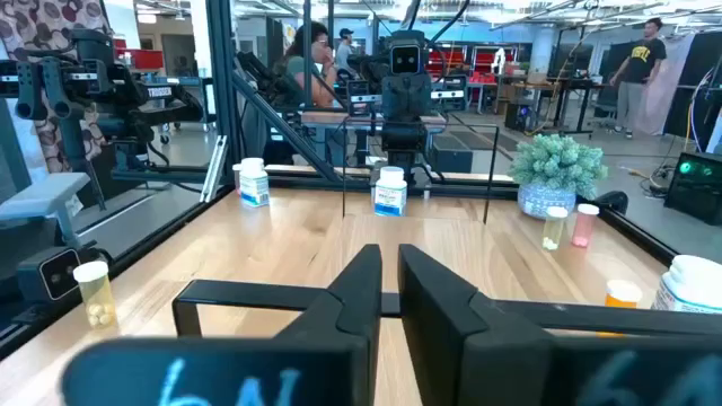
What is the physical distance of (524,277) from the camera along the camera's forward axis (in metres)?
0.465

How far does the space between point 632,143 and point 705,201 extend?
1268 mm

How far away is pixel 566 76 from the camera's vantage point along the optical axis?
410.4 cm

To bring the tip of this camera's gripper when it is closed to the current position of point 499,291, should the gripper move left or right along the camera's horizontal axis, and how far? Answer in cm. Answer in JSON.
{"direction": "right", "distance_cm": 12.6}

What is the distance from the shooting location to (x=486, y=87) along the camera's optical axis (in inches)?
161.86

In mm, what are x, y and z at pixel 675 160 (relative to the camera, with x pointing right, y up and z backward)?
(3303, 415, -3755)

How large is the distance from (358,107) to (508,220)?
328 mm

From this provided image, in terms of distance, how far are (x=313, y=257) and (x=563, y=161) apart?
432mm

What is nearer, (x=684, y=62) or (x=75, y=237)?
(x=75, y=237)

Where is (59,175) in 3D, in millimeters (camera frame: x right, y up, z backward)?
(-816, 69, -984)

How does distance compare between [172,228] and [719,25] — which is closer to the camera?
[172,228]

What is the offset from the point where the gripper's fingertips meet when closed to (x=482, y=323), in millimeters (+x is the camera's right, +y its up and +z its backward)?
(11, -3, 47)

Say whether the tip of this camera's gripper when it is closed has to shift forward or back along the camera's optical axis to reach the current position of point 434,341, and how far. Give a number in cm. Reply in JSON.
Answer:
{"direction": "back", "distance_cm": 3.6}

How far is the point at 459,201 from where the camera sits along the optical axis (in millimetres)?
737

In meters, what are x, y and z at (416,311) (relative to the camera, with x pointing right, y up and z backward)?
(0.013, -0.025, -0.083)

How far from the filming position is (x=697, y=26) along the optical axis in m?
3.701

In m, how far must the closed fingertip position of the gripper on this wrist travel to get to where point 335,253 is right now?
0.321

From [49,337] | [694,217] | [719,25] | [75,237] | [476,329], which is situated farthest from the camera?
[719,25]

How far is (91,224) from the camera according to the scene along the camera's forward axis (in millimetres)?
2464

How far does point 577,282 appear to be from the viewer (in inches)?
17.94

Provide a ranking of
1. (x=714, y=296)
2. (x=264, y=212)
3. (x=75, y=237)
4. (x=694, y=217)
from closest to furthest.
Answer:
(x=714, y=296), (x=264, y=212), (x=75, y=237), (x=694, y=217)

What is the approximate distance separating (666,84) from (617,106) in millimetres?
461

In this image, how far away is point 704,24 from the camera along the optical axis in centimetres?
368.1

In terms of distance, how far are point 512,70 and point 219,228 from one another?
433.1cm

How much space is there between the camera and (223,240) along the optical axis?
0.549 meters

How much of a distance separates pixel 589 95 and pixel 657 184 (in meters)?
1.295

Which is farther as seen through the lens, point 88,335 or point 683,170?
point 683,170
